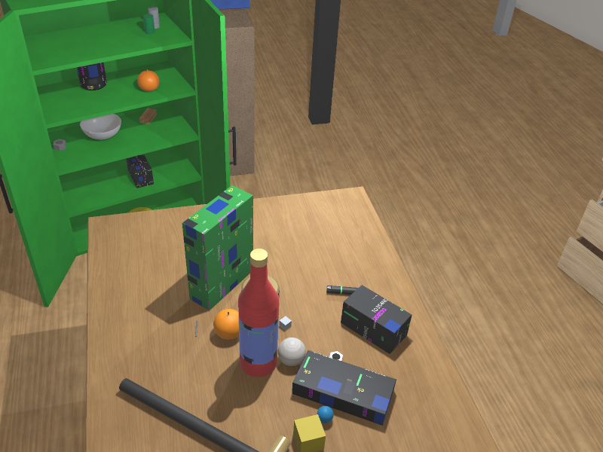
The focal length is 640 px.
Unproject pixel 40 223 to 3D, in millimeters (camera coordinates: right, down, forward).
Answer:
(-839, -8, 2042)

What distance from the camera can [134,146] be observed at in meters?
2.252

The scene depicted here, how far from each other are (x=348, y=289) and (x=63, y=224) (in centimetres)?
122.8

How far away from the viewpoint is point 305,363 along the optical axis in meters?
1.253

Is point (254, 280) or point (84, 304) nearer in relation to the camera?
point (254, 280)

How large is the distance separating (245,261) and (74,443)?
822 mm

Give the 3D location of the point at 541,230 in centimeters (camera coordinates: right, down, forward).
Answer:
(98.3, 2.0, 260.3)

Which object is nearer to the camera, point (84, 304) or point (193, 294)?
point (193, 294)

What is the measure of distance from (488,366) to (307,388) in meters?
1.056

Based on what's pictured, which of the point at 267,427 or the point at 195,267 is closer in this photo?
the point at 267,427

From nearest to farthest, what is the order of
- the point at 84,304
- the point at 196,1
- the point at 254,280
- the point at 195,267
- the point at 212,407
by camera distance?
the point at 254,280 < the point at 212,407 < the point at 195,267 < the point at 196,1 < the point at 84,304

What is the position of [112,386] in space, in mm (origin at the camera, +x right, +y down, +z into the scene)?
(-367, 313, 1235)

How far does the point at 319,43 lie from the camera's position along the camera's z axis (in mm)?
2858

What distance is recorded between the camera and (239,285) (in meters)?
1.455

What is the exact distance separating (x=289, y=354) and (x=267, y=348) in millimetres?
59

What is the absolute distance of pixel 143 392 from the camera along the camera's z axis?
1.200 metres

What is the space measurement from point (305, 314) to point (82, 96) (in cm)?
122.3

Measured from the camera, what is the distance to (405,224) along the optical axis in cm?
259.4

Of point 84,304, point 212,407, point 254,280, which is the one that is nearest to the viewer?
point 254,280

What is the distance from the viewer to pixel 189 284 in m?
1.382

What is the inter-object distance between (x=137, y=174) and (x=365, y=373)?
1394mm

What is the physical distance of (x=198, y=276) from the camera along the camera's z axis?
52.83 inches

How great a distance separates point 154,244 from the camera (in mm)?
1546
